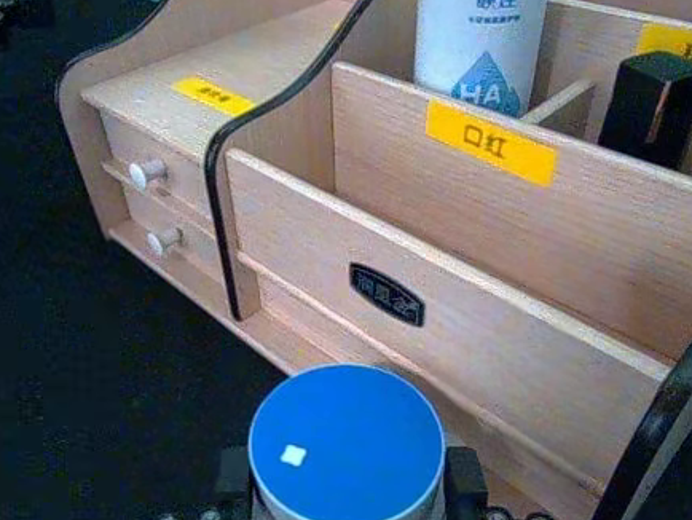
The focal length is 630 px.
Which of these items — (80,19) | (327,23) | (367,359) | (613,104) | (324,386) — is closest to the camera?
(324,386)

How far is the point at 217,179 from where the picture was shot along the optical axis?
0.231 m

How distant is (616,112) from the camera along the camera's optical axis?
8.11 inches

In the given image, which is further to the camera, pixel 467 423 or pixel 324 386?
pixel 467 423

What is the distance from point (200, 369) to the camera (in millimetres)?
264

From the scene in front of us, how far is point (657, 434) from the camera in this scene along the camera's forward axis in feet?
0.441

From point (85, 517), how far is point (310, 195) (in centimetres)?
13.6

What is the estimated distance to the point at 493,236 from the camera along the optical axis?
233mm

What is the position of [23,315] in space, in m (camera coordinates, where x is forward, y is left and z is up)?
(0.293, 0.155, -0.026)

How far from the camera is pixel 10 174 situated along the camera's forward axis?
393mm

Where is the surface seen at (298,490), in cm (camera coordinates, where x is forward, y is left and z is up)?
(14.3, 1.1, -5.3)

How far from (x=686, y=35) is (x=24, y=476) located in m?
0.279

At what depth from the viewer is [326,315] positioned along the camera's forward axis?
0.229m

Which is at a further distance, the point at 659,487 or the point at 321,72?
the point at 321,72

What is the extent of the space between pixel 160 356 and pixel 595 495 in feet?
0.589

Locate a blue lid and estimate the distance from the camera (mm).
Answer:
[348,449], 149 mm

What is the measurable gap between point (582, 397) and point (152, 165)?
0.200 metres

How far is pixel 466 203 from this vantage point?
23.4 cm
